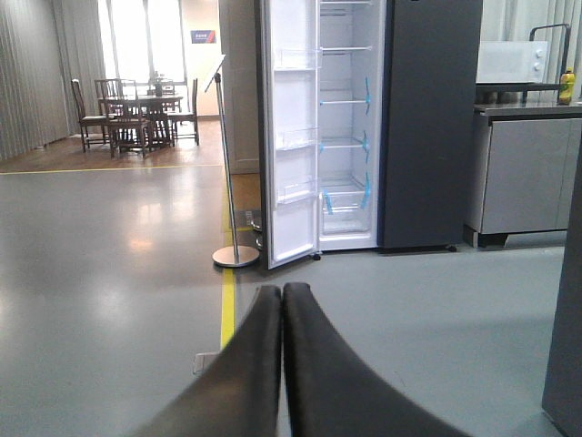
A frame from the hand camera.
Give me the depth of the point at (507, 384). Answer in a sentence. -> In this image, the depth of the point at (507, 384) is roughly 1487 millimetres.
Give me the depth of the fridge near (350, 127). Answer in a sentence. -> In this image, the depth of the fridge near (350, 127) is roughly 2882 millimetres.
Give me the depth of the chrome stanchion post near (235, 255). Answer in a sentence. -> In this image, the depth of the chrome stanchion post near (235, 255) is roughly 2497 millimetres.
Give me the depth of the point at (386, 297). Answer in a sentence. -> In this image, the depth of the point at (386, 297) is roughly 2082 millimetres.
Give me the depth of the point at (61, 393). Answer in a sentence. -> In this image, the depth of the point at (61, 393) is roughly 1511 millimetres.
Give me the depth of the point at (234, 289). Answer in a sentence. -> In this image, the depth of the point at (234, 289) is roughly 2183 millimetres.
